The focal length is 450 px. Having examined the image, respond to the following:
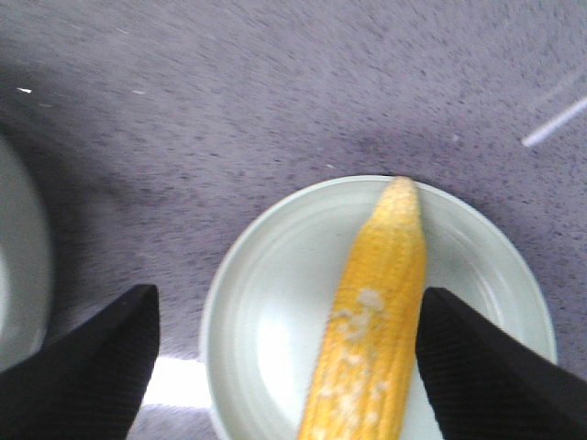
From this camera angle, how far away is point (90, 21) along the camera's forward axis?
314 millimetres

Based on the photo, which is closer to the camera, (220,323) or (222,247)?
(220,323)

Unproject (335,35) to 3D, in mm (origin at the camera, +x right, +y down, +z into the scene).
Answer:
(27, -118, 316)

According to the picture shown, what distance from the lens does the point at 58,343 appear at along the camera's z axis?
86mm

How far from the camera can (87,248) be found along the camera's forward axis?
0.291m

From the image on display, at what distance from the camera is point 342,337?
242 millimetres

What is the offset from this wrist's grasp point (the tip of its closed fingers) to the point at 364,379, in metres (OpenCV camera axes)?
(0.035, 0.058, 0.113)

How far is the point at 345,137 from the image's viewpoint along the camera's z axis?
0.302 m

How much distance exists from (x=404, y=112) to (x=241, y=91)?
0.111 m

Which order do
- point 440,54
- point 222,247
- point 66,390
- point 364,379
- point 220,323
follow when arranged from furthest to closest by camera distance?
point 440,54
point 222,247
point 220,323
point 364,379
point 66,390

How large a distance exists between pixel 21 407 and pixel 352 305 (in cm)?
19.3

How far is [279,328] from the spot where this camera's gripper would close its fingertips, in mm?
164

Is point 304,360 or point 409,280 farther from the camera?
point 304,360

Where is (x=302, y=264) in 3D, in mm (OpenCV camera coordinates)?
(4, 36, 281)

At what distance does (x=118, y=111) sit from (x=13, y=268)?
12.9 centimetres

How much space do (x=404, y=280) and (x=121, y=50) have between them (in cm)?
24.0

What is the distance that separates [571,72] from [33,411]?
361 millimetres

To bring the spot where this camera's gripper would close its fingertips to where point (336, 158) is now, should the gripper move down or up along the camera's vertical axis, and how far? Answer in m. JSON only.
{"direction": "up", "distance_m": 0.062}

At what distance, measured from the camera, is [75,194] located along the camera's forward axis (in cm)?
29.6

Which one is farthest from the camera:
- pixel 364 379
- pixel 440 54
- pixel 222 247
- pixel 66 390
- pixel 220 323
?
pixel 440 54

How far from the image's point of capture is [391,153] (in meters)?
0.299

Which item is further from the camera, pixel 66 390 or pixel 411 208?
pixel 411 208

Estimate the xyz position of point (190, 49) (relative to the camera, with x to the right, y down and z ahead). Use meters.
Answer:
(-0.073, -0.107, 0.313)

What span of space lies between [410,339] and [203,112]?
19.3 cm

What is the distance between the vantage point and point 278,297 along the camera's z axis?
0.279m

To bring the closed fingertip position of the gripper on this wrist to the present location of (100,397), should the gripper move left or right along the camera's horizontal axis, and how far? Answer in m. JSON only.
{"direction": "left", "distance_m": 0.036}

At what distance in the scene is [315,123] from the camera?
30.4 cm
